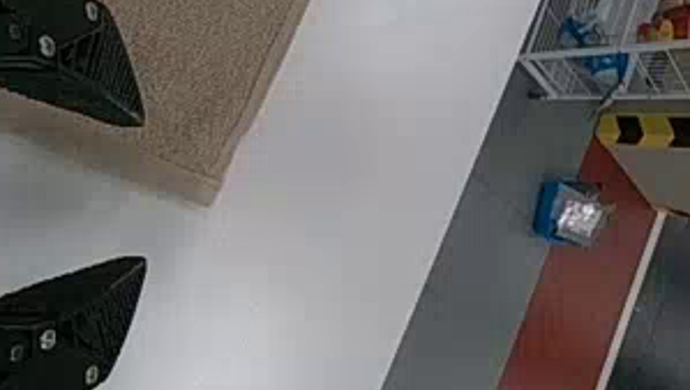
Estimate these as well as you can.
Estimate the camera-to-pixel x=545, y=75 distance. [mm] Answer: 1665
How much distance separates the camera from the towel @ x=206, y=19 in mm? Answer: 222
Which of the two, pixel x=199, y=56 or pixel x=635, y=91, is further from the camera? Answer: pixel x=635, y=91
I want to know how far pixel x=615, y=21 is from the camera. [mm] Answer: 1635
